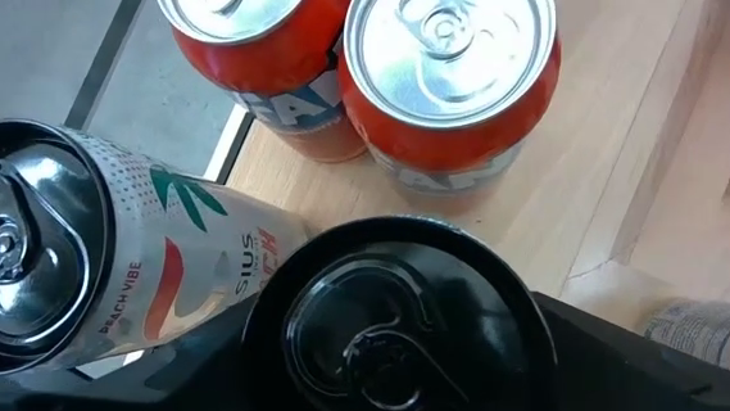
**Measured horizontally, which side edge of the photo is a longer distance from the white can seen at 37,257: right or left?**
right

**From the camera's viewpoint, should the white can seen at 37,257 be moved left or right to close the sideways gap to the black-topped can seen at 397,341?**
right

